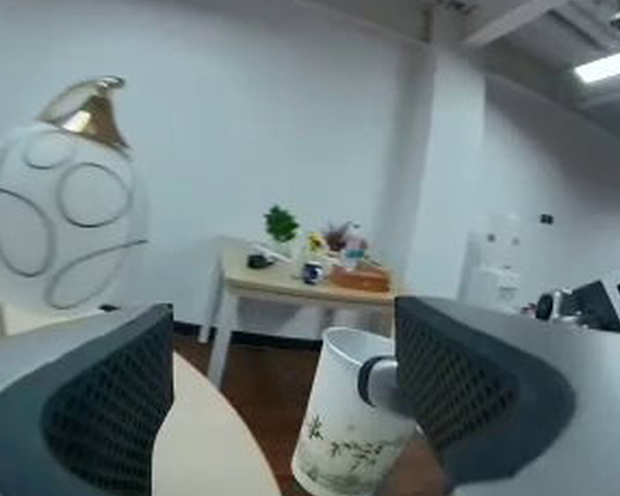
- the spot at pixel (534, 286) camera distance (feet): 11.1
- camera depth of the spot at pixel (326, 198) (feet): 7.9
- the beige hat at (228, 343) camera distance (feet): beige hat not visible
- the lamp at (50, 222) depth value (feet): 0.5
